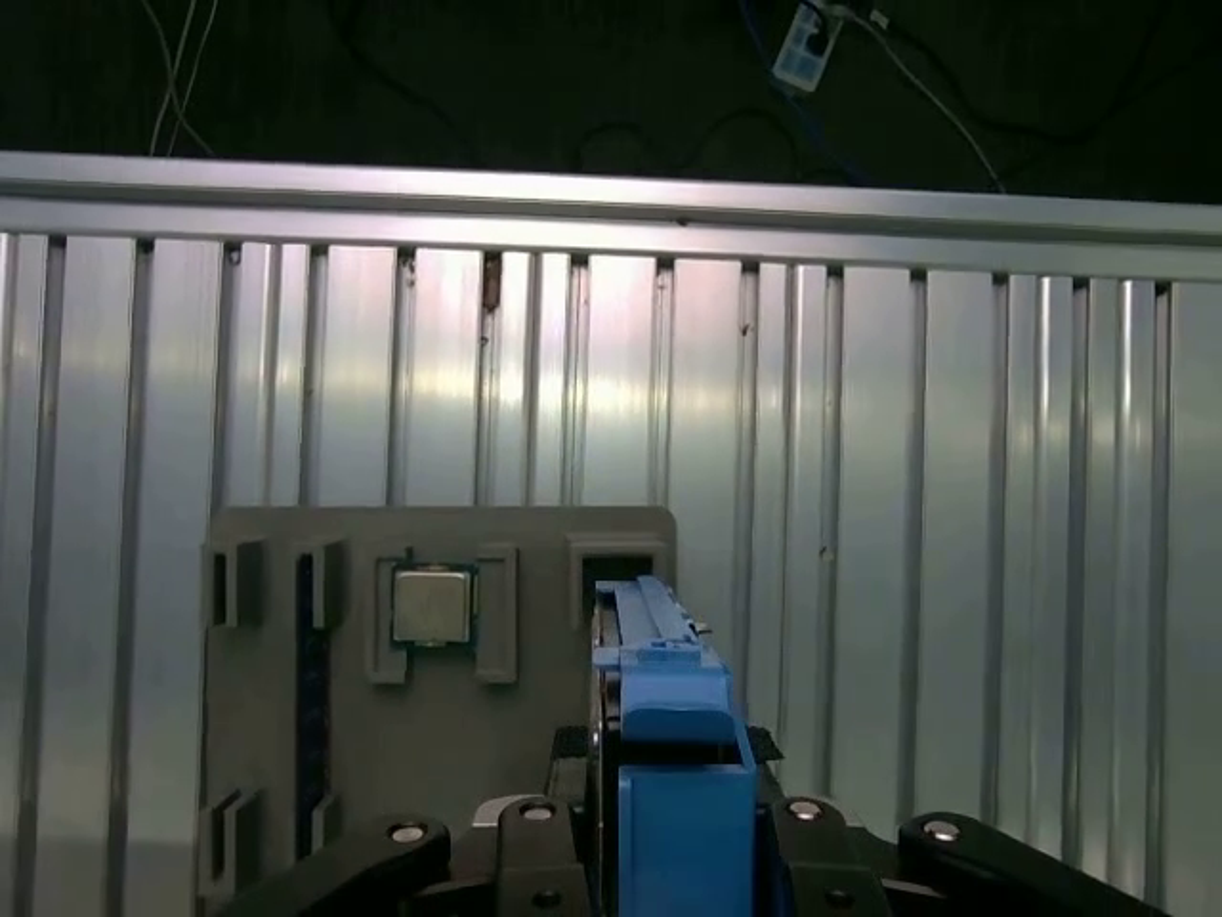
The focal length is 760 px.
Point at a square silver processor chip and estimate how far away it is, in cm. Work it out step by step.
Location: (430, 600)
Edges: (394, 606), (470, 606)
Size in the image = 470 - 394 = 76 px
True size ≈ 3.2 cm
Depth = focal length · true size / size in the image = 760 · 3.2 / 76 = 32.0 cm
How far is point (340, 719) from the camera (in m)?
0.333
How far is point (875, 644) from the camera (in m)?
0.350
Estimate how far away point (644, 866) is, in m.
0.111
